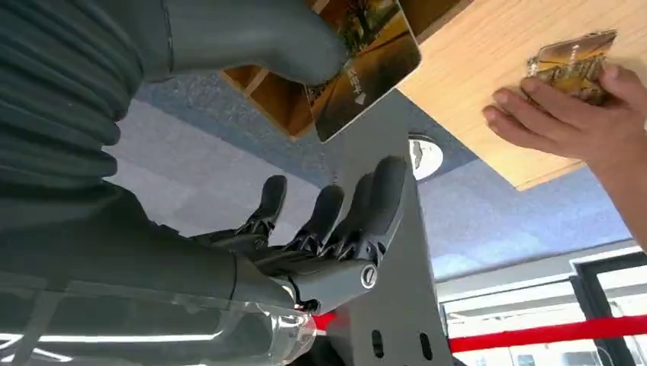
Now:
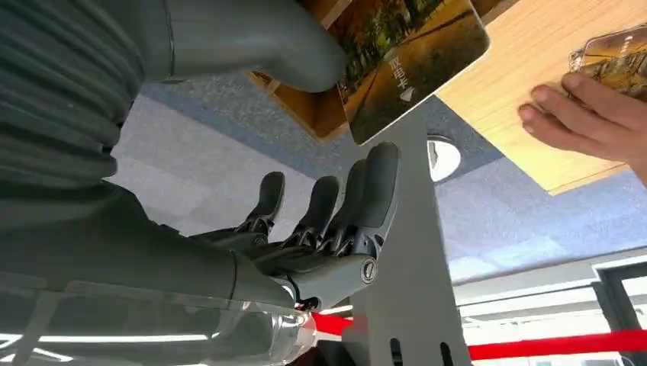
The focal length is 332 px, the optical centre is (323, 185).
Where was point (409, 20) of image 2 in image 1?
[362, 36]
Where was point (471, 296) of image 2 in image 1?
[455, 293]
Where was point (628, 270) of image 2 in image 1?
[602, 264]
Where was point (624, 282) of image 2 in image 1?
[599, 276]
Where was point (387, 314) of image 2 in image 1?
[368, 307]
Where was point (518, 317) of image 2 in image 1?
[501, 312]
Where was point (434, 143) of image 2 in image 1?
[419, 143]
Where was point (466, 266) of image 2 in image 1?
[450, 263]
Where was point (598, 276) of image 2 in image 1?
[575, 270]
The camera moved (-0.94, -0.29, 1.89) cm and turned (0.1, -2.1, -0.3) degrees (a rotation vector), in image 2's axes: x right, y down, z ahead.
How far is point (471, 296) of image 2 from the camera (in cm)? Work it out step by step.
Same point in image 1: (455, 293)
Lens distortion: small
With the camera's turn undone = (455, 293) rotated by (-0.1, 2.1, 0.3) degrees = (469, 296)
Shift in x = 469 - 471 = -2 px, too small to triangulate
Estimated depth ≈ 309.0 cm
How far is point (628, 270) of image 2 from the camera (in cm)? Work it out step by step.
Same point in image 1: (602, 264)
Lens distortion: small
With the camera's turn undone = (602, 264) rotated by (-0.1, 2.1, 0.3) degrees = (623, 269)
Shift in x = 623 - 628 = -5 px, too small to triangulate
Estimated depth ≈ 246.8 cm
